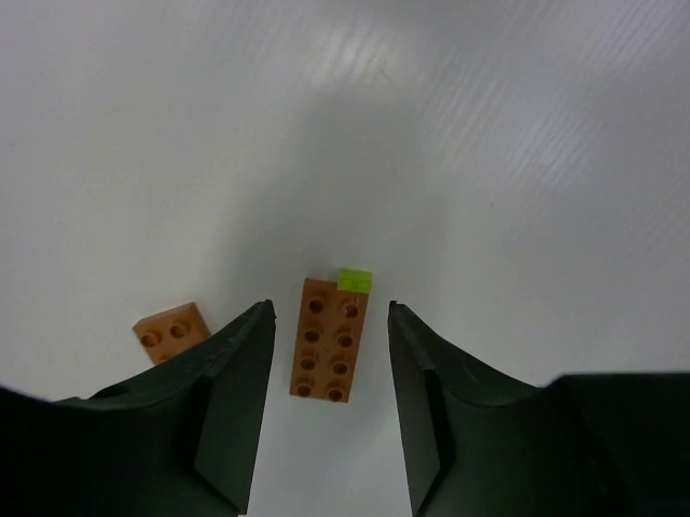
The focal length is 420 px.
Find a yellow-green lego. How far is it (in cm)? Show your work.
Pixel: (353, 280)
Edge pixels: (339, 278), (371, 283)
Span in the image = √((371 - 339)² + (283 - 278)²) = 32 px
Physical span ≈ 1.5 cm
Depth = focal length × physical span / span in the image = 420 × 1.5 / 32 = 19.7 cm
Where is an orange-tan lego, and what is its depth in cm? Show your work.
Pixel: (174, 331)
Edge pixels: (142, 346), (200, 315)
Span in the image = √((200 - 142)² + (346 - 315)²) = 66 px
Physical span ≈ 3.3 cm
Depth = focal length × physical span / span in the image = 420 × 3.3 / 66 = 21.0 cm
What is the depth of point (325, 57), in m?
0.174
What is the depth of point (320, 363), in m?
0.214
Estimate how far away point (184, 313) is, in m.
0.205
